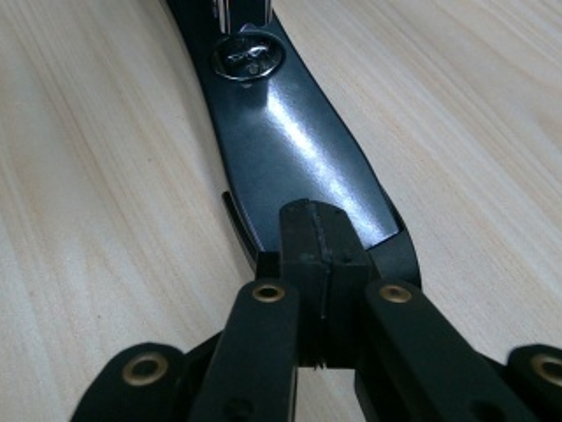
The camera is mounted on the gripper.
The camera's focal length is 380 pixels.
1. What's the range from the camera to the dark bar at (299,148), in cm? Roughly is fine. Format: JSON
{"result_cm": 13}
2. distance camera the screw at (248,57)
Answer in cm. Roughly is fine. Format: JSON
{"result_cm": 14}
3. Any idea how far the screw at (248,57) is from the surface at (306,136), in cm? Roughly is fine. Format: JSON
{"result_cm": 4}
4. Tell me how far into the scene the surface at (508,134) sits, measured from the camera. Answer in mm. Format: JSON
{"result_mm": 154}
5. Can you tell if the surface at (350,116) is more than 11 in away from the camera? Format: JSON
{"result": false}
